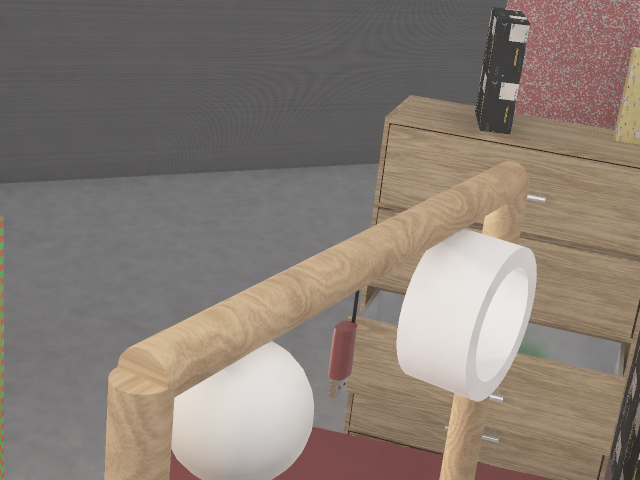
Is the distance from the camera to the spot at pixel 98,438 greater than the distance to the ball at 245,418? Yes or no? Yes.
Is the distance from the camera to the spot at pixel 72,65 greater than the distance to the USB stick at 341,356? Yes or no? Yes.
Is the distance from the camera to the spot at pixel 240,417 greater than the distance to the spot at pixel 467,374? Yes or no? No.
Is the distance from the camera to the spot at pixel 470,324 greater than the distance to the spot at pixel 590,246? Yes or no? No.
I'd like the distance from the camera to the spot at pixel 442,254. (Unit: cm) About 64.5 centimeters.
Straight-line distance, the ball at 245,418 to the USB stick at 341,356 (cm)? About 12.5 centimeters.
